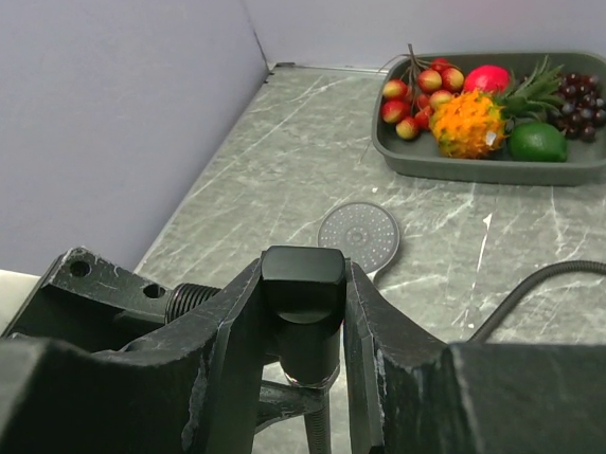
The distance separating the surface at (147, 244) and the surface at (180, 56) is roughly 0.34 m.
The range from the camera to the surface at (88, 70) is 0.59 m.
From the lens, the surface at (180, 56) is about 0.73 m away.
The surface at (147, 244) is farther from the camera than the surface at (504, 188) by 0.15 m.
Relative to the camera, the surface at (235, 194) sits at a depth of 0.74 m.
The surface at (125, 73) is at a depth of 0.64 m.
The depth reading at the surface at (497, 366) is 0.03 m.
